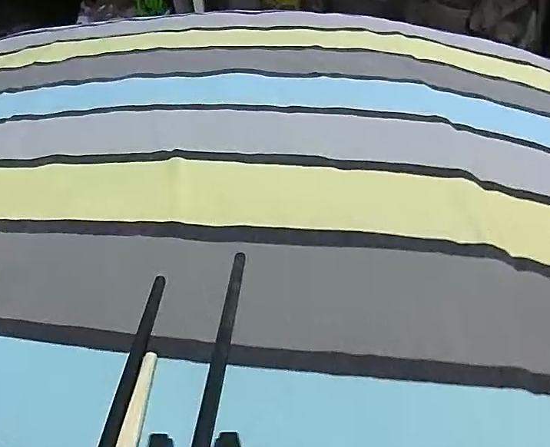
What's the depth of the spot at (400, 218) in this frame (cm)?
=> approx. 18.6 cm
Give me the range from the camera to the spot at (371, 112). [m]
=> approx. 0.253 m
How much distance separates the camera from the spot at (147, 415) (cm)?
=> approx. 12.3 cm
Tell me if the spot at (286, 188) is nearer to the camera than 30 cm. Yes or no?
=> yes
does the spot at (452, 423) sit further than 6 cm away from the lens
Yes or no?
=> yes
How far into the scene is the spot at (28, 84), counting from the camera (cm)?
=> approx. 31.4 cm
